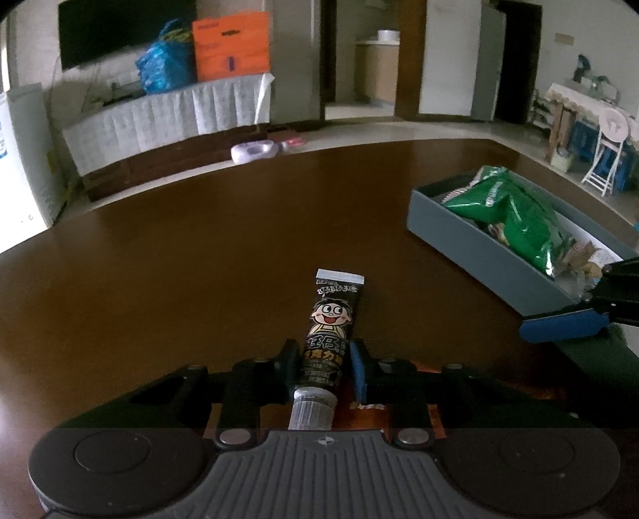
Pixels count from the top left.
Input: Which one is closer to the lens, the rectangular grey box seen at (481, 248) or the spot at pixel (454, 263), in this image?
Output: Comparing how far the rectangular grey box seen at (481, 248) and the spot at pixel (454, 263) are from the camera, the nearer is the rectangular grey box seen at (481, 248).
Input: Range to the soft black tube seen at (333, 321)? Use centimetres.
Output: The soft black tube seen at (333, 321) appears at a camera distance of 17.1 centimetres.
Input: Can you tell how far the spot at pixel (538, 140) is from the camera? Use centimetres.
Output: The spot at pixel (538, 140) lies at roughly 328.9 centimetres from the camera.
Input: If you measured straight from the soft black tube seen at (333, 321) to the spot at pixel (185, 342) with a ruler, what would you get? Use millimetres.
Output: The distance from the soft black tube seen at (333, 321) to the spot at pixel (185, 342) is 116 millimetres.
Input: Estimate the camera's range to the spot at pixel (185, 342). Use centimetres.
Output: The camera sees the spot at pixel (185, 342) at a depth of 20.5 centimetres.
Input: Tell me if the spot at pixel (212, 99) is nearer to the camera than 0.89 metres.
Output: no
